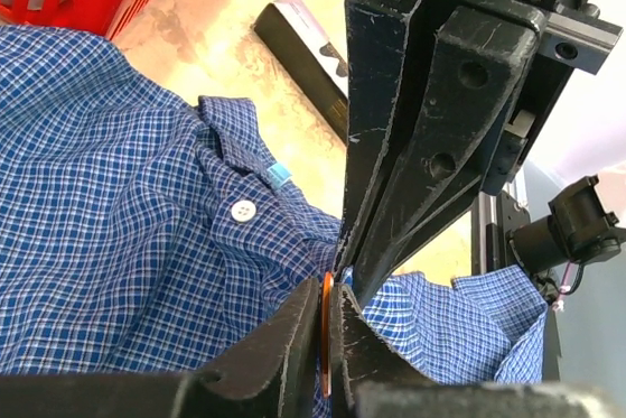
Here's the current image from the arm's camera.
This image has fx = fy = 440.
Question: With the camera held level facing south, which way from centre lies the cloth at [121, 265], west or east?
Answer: east

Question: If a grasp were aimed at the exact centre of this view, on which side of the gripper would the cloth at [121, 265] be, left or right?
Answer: left

